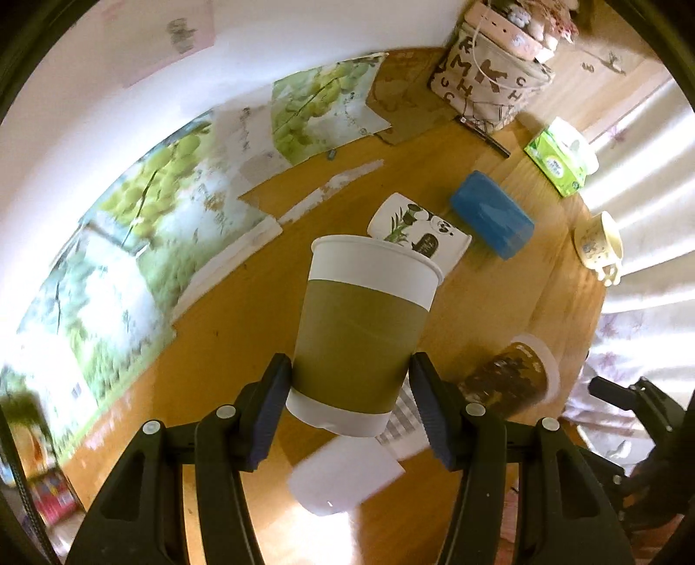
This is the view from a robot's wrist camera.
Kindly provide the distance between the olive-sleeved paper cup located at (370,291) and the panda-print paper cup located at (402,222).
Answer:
146 mm
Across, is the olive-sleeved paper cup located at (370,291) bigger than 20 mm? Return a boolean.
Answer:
true
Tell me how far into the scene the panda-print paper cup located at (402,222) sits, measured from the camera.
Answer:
228 mm
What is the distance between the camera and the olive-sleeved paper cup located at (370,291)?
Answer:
101 mm
